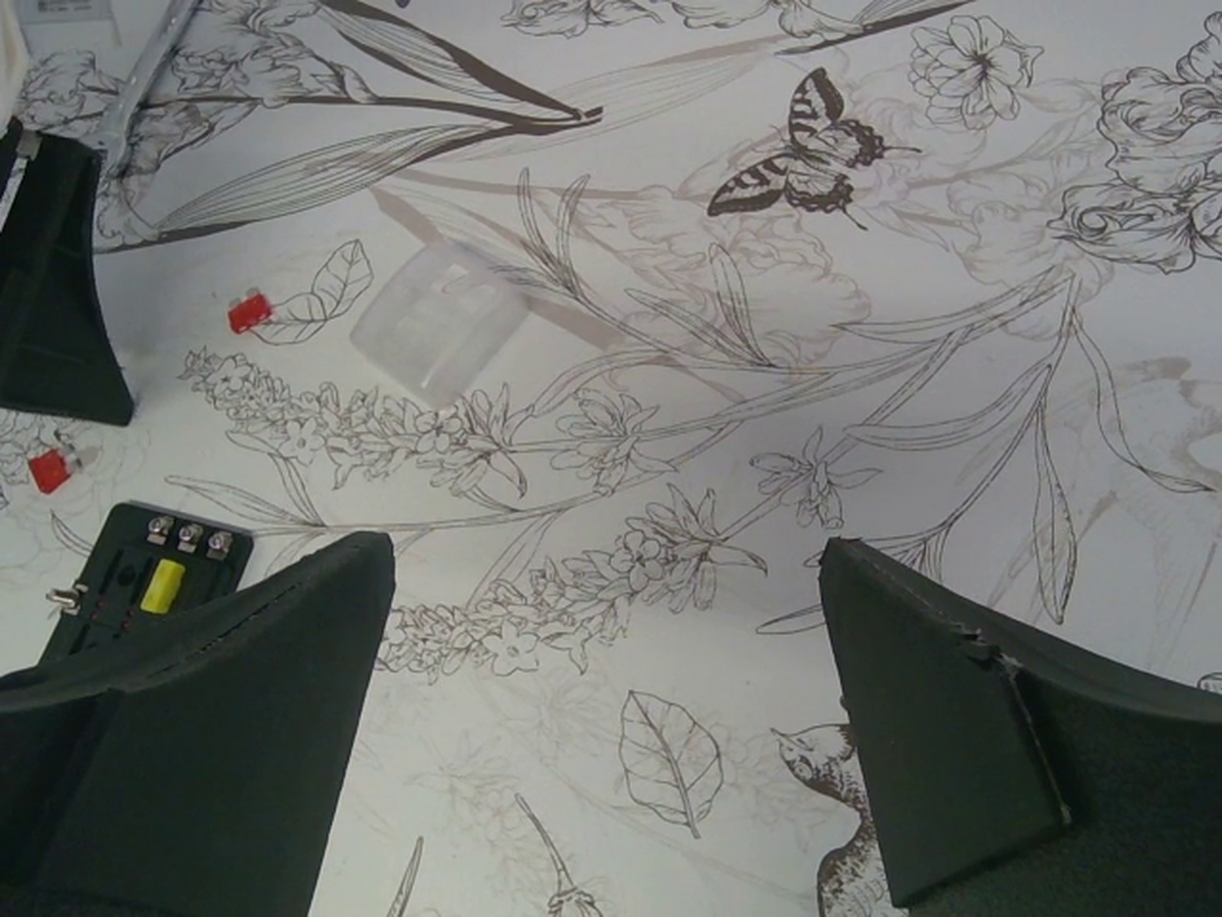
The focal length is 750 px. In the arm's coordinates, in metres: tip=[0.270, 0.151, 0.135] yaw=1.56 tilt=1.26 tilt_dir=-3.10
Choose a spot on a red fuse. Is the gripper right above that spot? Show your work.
Red fuse: pixel (252, 310)
Where the gripper would land: (664, 647)
Offset right in the image ~ -0.188 m
Offset up in the image ~ 0.158 m
Image right, in the arm's axes = (cos(yaw), sin(yaw)) = (cos(1.56), sin(1.56)) = (0.011, 1.000)
Image up, in the arm's axes = (-sin(yaw), cos(yaw)) = (-1.000, 0.011)
Move = offset right * image right + offset up * image up = -0.188 * (0.011, 1.000) + 0.158 * (-1.000, 0.011) = (-0.160, -0.186) m
Goal = tip + move = (0.270, 0.151) + (-0.160, -0.186) = (0.110, -0.035) m
Distance to move = sqrt((-0.160)**2 + (-0.186)**2) = 0.245 m
Lined up (within 0.02 m)? 0.245 >= 0.02, so no
